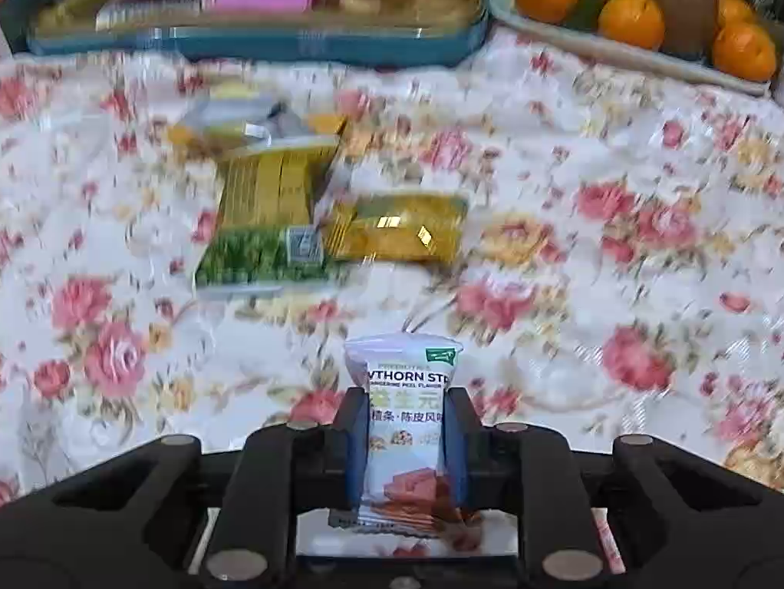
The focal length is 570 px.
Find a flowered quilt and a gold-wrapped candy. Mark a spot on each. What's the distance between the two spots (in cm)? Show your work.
Flowered quilt: pixel (729, 282), depth: about 21.1 cm
Gold-wrapped candy: pixel (375, 226), depth: about 21.0 cm
Difference across the image: about 14.6 cm
Depth difference = 21.1 - 21.0 = 0.1 cm
Total distance = sqrt(difference across the image^2 + depth difference^2) = sqrt(14.6^2 + 0.1^2) = 14.6 cm
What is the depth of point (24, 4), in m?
0.296
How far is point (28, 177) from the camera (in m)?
0.244
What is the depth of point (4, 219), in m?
0.226
